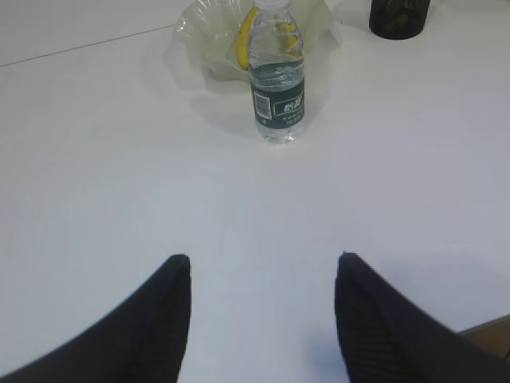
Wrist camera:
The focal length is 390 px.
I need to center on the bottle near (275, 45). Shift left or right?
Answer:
right
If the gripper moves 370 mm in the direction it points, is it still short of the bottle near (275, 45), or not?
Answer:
no
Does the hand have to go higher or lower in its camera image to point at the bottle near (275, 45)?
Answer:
up
